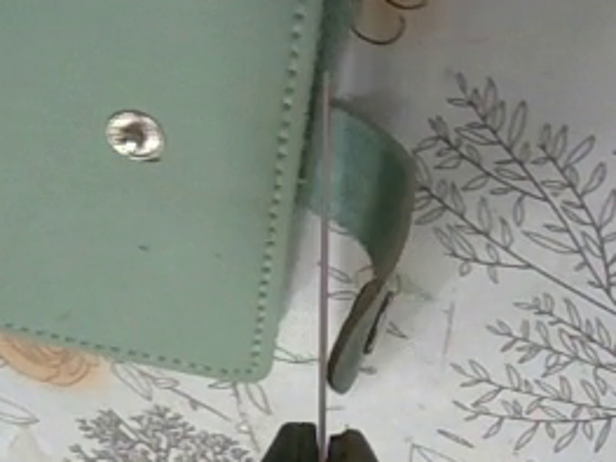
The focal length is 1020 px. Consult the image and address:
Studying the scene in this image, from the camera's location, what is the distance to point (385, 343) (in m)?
0.198

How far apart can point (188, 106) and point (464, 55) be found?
0.043 metres

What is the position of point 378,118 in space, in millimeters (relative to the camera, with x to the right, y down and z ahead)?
(12, -18, 169)

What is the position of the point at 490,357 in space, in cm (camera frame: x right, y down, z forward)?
(3.5, 2.4, 19.3)

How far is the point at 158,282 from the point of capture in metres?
0.180

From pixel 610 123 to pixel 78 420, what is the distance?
142mm

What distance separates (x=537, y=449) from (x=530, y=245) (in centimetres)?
5.2

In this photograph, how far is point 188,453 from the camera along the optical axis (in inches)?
9.23

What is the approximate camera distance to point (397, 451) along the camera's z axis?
0.215 meters

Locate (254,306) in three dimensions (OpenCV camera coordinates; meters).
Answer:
(-0.009, 0.013, 0.179)

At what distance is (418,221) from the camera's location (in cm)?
17.8

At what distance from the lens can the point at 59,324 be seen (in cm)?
19.2

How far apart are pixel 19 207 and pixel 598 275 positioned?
0.331 ft

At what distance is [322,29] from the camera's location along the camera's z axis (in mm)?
148

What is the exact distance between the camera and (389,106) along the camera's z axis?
6.56 inches

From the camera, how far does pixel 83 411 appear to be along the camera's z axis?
235 mm

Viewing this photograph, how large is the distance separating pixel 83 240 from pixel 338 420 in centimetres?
7.0

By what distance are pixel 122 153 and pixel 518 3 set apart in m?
0.065
